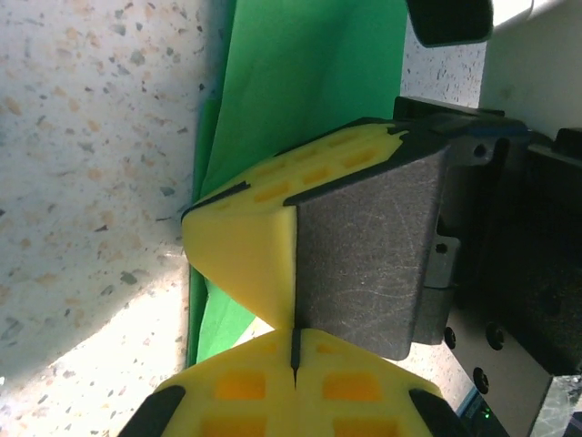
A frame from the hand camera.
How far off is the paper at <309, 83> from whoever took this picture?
It's about 12.9 cm away.
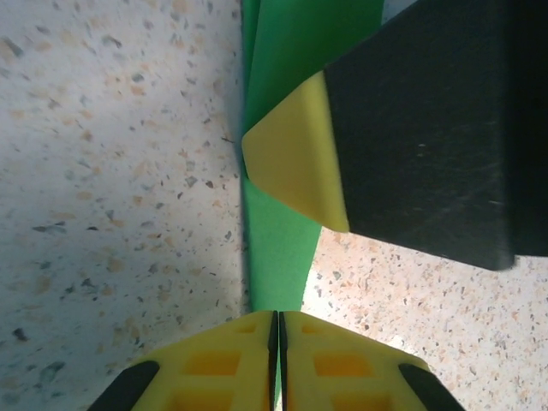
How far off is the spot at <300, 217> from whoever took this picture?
It's about 11.4 cm away.
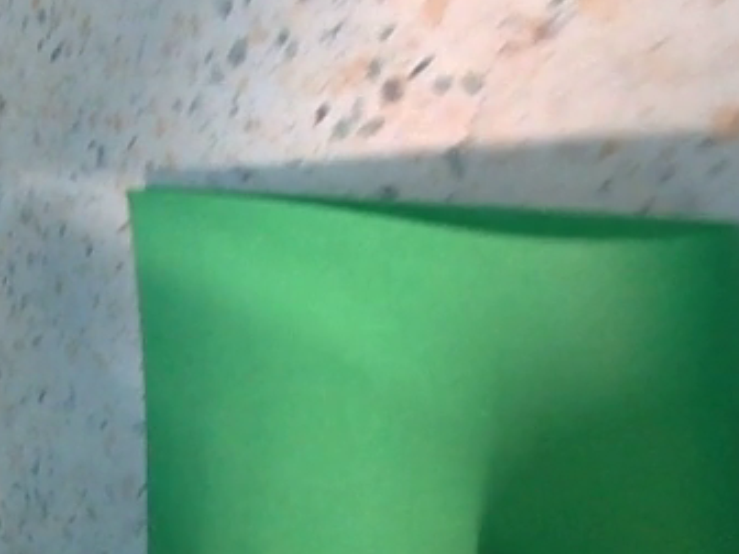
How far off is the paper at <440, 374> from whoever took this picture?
It's about 9.4 cm away.
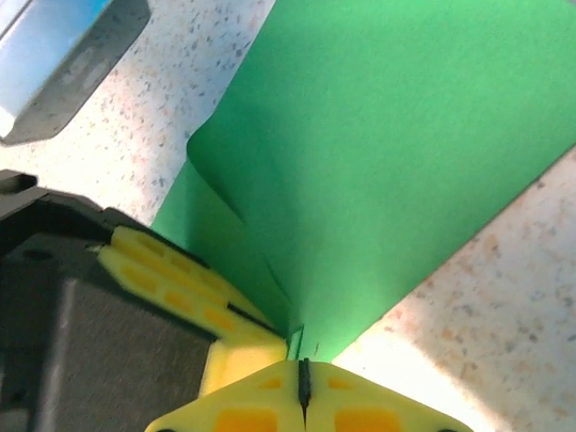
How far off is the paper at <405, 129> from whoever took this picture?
It's about 10.5 cm away.
